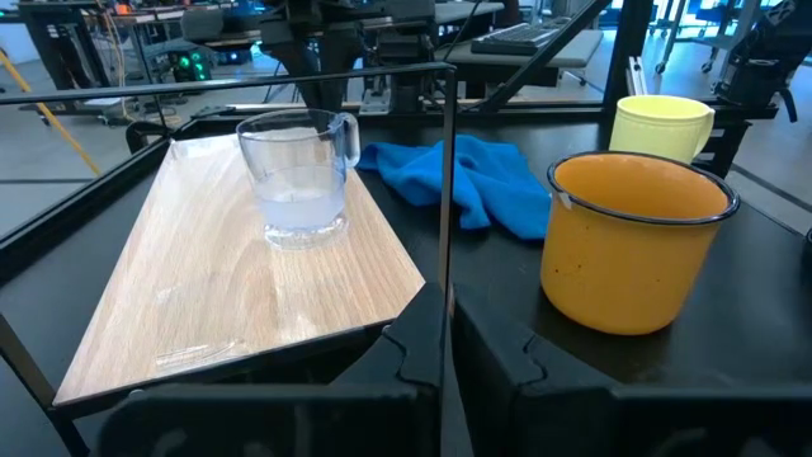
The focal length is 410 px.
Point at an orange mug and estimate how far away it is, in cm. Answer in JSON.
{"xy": [666, 221], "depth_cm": 23.2}
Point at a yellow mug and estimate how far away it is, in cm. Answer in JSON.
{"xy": [664, 122], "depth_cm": 41.2}
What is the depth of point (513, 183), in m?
0.483
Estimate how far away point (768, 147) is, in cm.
293.1
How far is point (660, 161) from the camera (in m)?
0.307
